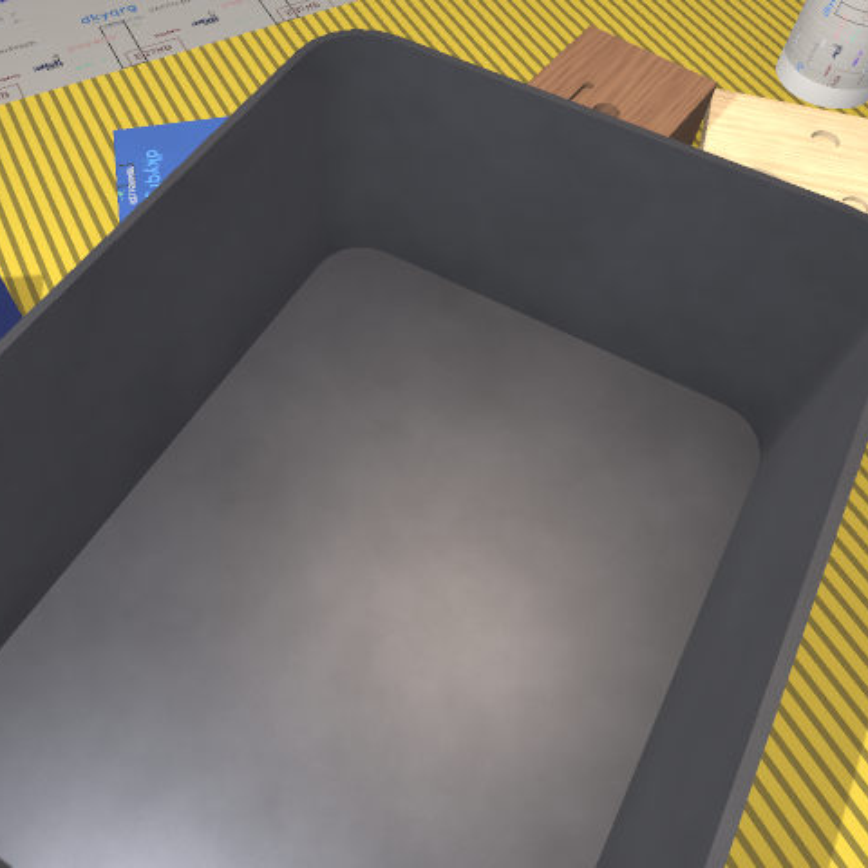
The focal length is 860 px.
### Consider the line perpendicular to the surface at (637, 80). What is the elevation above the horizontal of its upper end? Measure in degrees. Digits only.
90

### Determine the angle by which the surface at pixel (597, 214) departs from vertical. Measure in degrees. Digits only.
0

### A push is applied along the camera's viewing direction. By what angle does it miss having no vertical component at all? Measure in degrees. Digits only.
59

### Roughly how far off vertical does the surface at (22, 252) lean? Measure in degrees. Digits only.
90

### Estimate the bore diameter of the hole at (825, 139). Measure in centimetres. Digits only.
1.8

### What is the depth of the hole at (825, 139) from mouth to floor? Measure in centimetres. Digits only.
0.4

